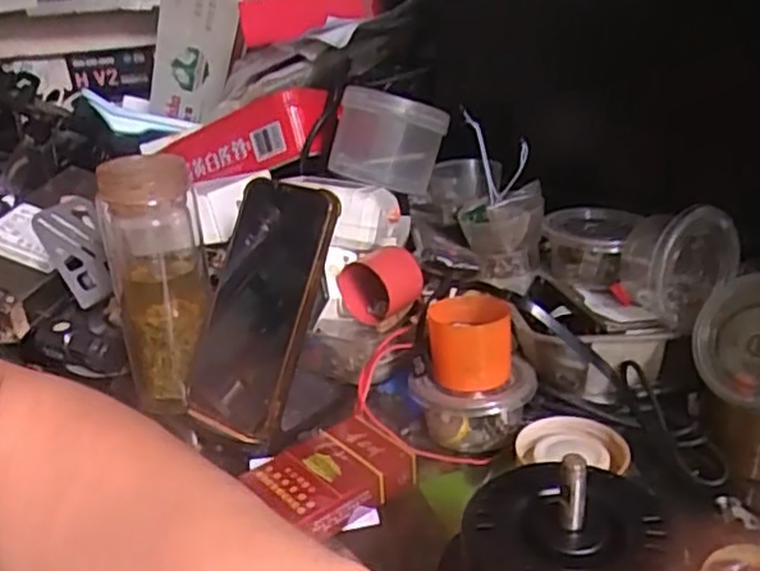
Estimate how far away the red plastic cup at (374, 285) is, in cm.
50.5
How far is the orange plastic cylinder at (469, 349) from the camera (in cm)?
47.3
